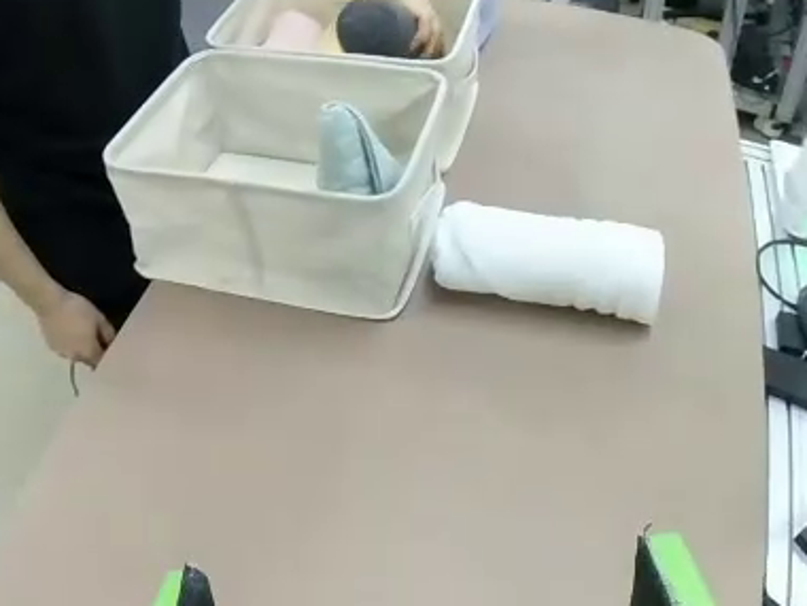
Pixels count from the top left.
how wide the white towel at x=531, y=258 is?
Answer: 0.079 m.
Okay, and how long is the white towel at x=531, y=258?
Answer: 0.206 m.
